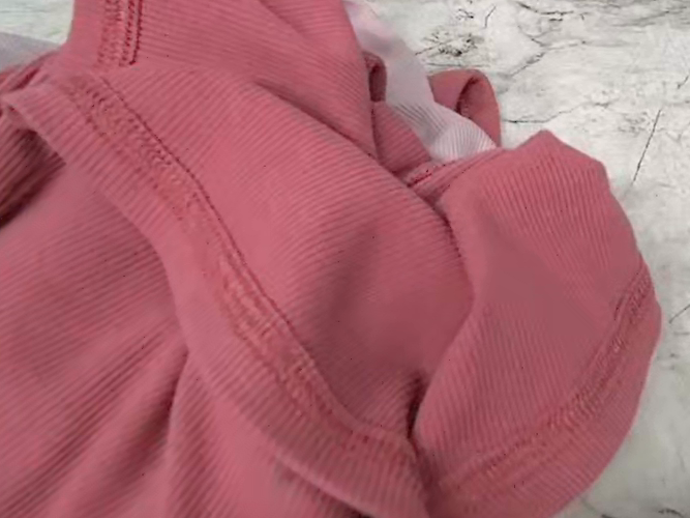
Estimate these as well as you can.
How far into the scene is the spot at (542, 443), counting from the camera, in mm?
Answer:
Approximately 150 millimetres.
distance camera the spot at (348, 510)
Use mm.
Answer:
Estimated at 134 millimetres.
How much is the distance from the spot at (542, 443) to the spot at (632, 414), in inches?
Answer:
1.2 inches or so.
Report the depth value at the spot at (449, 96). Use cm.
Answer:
That's 27.8 centimetres.
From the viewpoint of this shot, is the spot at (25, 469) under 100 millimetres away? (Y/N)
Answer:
N.
